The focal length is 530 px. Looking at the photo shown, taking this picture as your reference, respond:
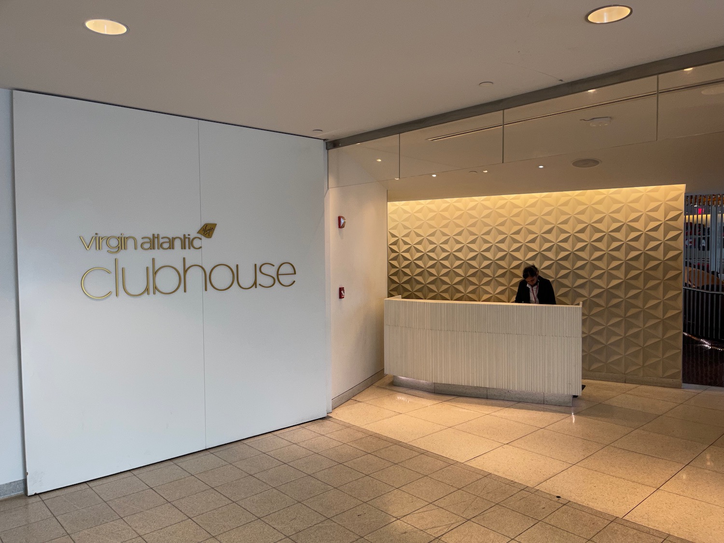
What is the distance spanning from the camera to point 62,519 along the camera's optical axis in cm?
388

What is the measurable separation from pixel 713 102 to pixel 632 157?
2024 millimetres

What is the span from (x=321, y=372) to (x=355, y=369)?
992 mm

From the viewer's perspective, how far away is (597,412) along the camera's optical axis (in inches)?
245

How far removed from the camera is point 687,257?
12.3m

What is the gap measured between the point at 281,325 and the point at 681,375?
575 cm

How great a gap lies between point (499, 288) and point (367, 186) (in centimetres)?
283

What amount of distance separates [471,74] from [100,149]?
322cm

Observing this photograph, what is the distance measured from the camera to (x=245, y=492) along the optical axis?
428cm

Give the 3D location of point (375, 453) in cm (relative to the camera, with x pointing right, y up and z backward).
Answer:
(13, -175, -503)

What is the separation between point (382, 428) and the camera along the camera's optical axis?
227 inches

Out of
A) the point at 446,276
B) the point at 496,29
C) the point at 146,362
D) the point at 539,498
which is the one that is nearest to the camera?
the point at 496,29

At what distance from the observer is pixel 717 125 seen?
12.8ft

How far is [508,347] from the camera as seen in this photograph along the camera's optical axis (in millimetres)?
6648

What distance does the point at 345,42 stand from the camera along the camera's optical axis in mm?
3367

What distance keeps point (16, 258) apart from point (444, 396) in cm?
514

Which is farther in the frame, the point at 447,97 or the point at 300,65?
the point at 447,97

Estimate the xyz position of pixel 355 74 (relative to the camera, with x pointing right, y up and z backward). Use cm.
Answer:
(-5, 149, -396)

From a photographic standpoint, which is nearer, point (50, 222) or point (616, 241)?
point (50, 222)

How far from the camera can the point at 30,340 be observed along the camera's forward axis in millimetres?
4305

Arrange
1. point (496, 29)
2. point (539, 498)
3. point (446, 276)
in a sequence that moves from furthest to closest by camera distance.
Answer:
point (446, 276) > point (539, 498) > point (496, 29)

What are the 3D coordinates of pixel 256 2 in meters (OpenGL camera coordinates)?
(-0.57, 1.44, -2.82)

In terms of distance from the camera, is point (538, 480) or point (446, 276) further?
point (446, 276)
